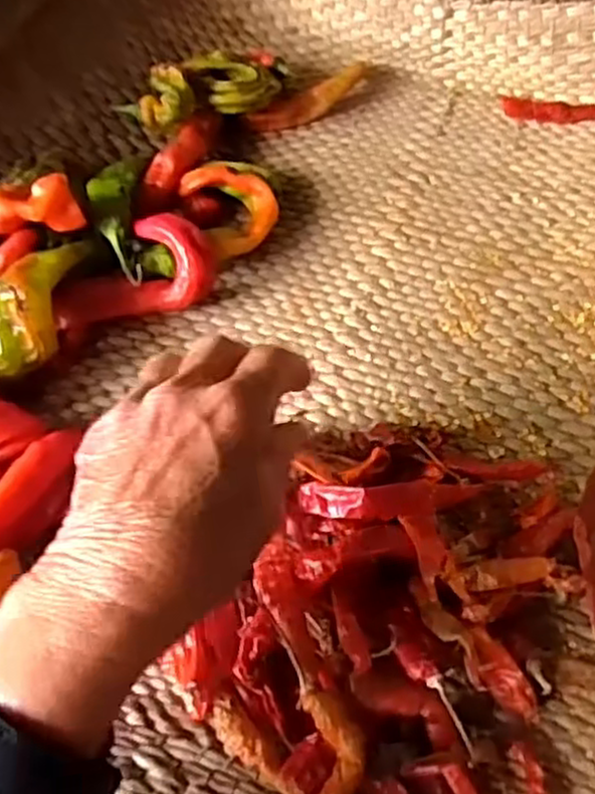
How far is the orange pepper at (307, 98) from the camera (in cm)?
56.1
